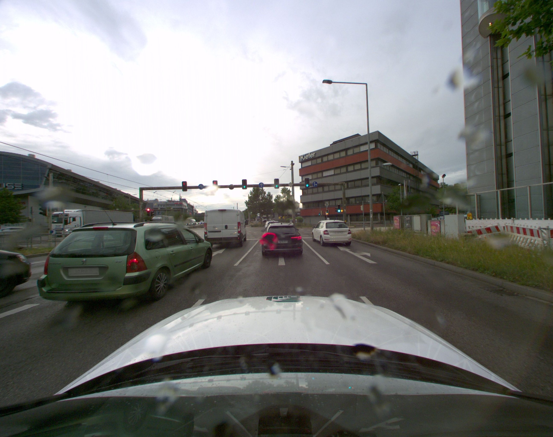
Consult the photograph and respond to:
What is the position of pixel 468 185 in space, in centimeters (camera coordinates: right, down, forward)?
(1848, -302, 2031)

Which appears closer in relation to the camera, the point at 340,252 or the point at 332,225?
the point at 340,252

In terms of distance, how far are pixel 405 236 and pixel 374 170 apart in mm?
40312

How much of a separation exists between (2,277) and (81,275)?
2.89m

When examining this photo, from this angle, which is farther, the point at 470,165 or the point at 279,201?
the point at 279,201

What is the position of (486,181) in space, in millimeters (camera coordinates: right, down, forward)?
(18680, -3193, 18753)

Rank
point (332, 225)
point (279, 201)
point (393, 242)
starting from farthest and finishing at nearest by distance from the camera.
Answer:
1. point (279, 201)
2. point (332, 225)
3. point (393, 242)

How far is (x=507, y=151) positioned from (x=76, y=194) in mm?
89676

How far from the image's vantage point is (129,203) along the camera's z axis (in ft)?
221

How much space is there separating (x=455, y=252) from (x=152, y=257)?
8.47 metres

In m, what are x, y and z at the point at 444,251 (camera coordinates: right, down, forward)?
(5.69, 1.18, 7.18)

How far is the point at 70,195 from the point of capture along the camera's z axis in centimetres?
5787

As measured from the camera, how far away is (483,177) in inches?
746

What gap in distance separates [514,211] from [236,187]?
83.6 ft

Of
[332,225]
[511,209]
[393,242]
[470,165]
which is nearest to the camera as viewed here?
[393,242]

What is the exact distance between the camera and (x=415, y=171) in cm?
6496

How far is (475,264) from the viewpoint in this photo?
5587 millimetres

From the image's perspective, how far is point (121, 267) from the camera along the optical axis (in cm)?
343

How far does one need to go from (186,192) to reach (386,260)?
20.2 metres

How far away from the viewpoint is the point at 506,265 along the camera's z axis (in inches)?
194

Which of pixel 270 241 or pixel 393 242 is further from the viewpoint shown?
pixel 393 242

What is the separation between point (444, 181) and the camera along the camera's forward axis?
41208 millimetres

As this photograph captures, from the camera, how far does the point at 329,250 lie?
426 inches
